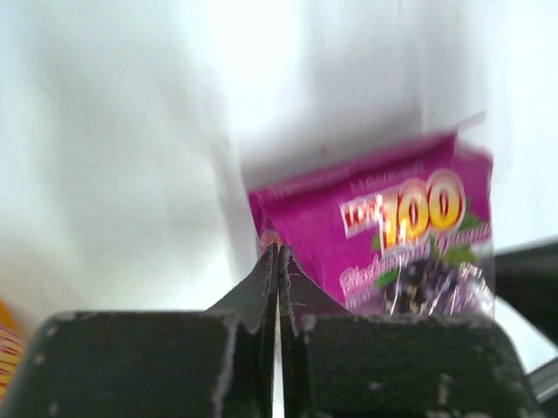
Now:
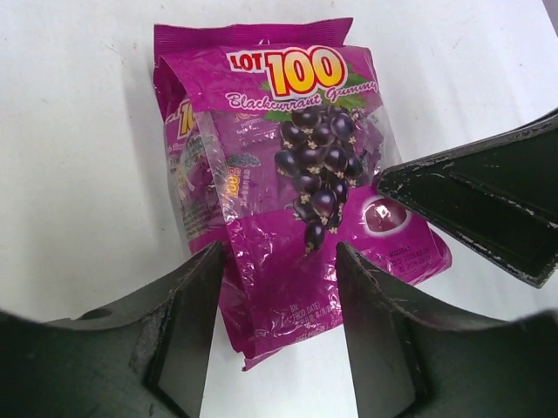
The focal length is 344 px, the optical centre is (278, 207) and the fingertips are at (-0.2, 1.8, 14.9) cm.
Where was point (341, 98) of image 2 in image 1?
[451, 248]
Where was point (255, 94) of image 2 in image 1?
[366, 257]
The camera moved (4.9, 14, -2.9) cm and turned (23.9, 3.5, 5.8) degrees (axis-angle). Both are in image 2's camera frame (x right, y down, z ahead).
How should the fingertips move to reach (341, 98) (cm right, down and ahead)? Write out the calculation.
Match in image 1: (451, 248)
Lens distortion: small
Without the rotation = (451, 248) rotated by (-23.9, -3.5, -5.8) degrees = (458, 387)
Parallax in y = 387 − 98 = 289 px
Pixels from centre = 387 − 207 = 180 px
Depth = (focal length × move down − pixels from centre × move ahead) ÷ parallax = (344 × 14 − 180 × (-2.9)) ÷ 289 = (4816 − (-522)) ÷ 289 = 5338 ÷ 289 = 18.5 cm
Right of the camera = (x − centre x) × depth ÷ focal length = (341 − 278) × 18.5 ÷ 344 = 3.4 cm
Down from the camera = (y − centre y) × depth ÷ focal length = (98 − 207) × 18.5 ÷ 344 = -5.9 cm
From the fingertips = (right, down, depth) − fingertips = (3.4, -5.9, 18.5) − (-0.2, 1.8, 14.9) = (3.6, -7.7, 3.6) cm
Would closing now pinch that exact spot? no
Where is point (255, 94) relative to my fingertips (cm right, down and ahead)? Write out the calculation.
Match in image 1: (366, 257)
Lens distortion: small
Without the rotation = (366, 257) rotated by (-23.9, -3.5, -5.8) degrees = (369, 411)
Parallax in y = 411 − 94 = 317 px
Pixels from centre = 411 − 207 = 204 px
Depth = (focal length × move down − pixels from centre × move ahead) ÷ parallax = (344 × 14 − 204 × (-2.9)) ÷ 317 = (4816 − (-591.6)) ÷ 317 = 5407.6 ÷ 317 = 17.1 cm
Right of the camera = (x − centre x) × depth ÷ focal length = (255 − 278) × 17.1 ÷ 344 = -1.1 cm
Down from the camera = (y − centre y) × depth ÷ focal length = (94 − 207) × 17.1 ÷ 344 = -5.6 cm
From the fingertips = (right, down, depth) − fingertips = (-1.1, -5.6, 17.1) − (-0.2, 1.8, 14.9) = (-0.9, -7.4, 2.2) cm
Would closing now pinch that exact spot? no
